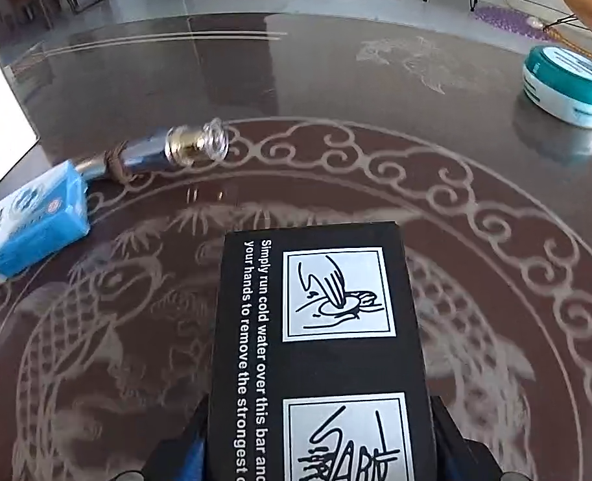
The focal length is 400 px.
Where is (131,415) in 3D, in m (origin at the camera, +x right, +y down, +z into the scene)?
(-0.061, 0.061, 0.125)

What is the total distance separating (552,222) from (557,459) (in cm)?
11.0

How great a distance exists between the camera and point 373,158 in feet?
0.650

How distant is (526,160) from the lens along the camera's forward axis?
0.628 feet

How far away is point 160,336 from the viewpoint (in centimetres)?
14.5

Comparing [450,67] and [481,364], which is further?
[450,67]

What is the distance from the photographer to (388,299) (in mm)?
103

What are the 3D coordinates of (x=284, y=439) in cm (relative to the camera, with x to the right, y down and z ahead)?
(-0.3, 4.5, 8.2)

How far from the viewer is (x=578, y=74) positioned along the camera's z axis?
0.643ft

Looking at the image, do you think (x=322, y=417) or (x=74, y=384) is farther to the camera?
(x=74, y=384)

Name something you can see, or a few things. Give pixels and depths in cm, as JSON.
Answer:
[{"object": "worktop", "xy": [539, 272], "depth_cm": 14.5}, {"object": "black box", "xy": [322, 395], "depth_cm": 8.8}]

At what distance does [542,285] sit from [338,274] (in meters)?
0.095

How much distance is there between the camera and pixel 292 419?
85 mm

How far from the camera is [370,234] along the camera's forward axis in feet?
0.391

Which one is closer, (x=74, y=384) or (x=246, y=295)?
(x=246, y=295)

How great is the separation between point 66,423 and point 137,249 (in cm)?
8.4

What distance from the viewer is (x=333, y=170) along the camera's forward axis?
0.194 metres

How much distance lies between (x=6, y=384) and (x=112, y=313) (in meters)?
0.065
